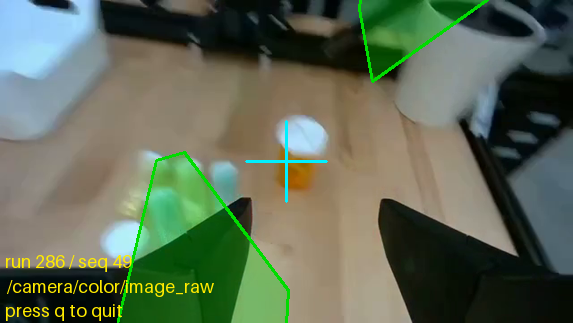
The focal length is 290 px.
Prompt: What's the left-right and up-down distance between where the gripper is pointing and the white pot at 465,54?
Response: 184 millimeters right and 62 millimeters up

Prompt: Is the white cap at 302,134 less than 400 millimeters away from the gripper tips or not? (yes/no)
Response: yes

